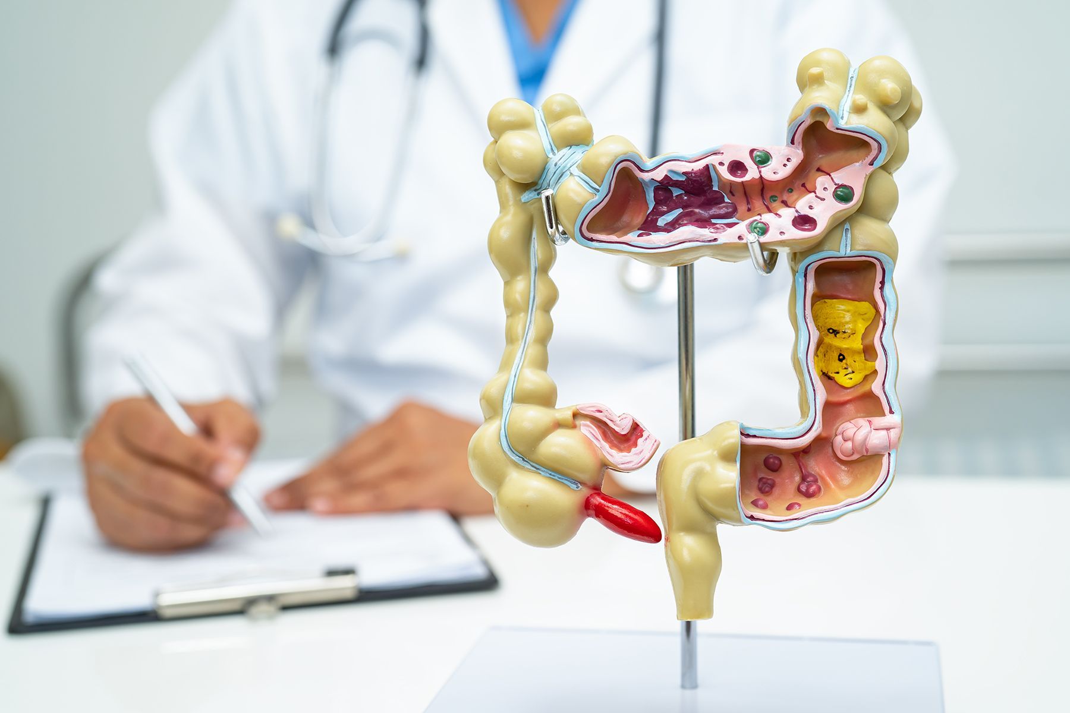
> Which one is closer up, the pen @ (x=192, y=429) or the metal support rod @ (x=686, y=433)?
The metal support rod.
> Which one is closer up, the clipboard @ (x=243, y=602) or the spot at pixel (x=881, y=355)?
The spot at pixel (x=881, y=355).
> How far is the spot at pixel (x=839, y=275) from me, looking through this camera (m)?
Approx. 0.616 meters.
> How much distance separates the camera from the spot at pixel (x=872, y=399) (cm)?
Approx. 60.7 centimeters.
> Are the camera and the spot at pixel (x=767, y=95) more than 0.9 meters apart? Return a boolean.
True
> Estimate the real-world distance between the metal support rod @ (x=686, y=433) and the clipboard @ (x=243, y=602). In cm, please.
Approx. 27.6 centimeters.
